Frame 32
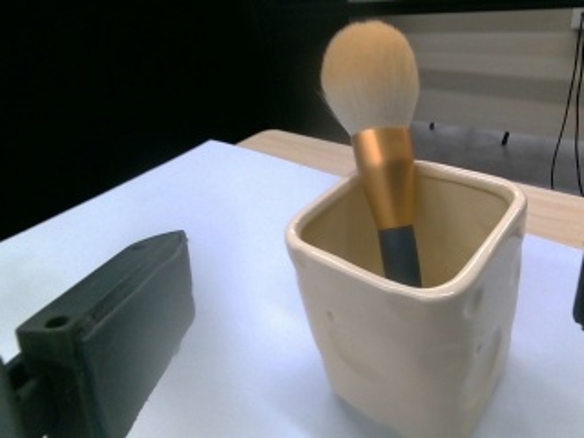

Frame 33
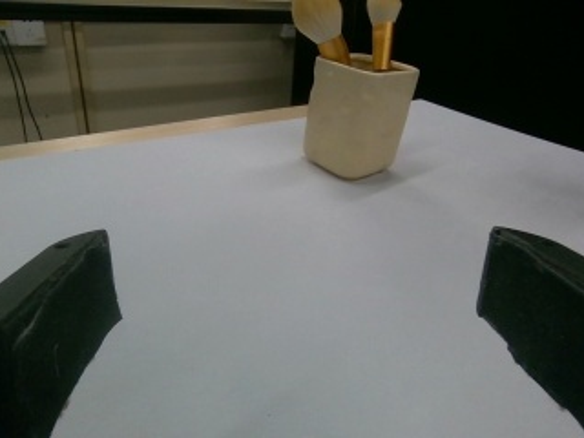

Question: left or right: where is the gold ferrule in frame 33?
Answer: right

